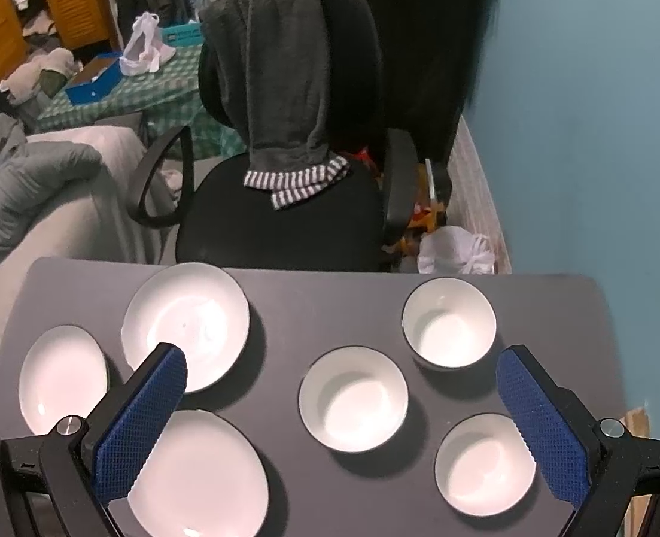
At what distance from the camera does the point at (523,134) appear? Answer in centimetres. No need to be exact.
=> ~65 centimetres
The point at (189,23) is how far from the camera? Answer in centimetres. No need to be exact.
=> ~146 centimetres
How far is the point at (88,132) from where the picture was taken? Answer in centimetres. No need to be exact.
=> ~103 centimetres
How far does the point at (338,510) lie from the point of view of this shot? Answer in centimetres. No need to be exact.
=> ~32 centimetres
Is the point at (577,115) further back in the scene than the point at (490,240)?
=> no
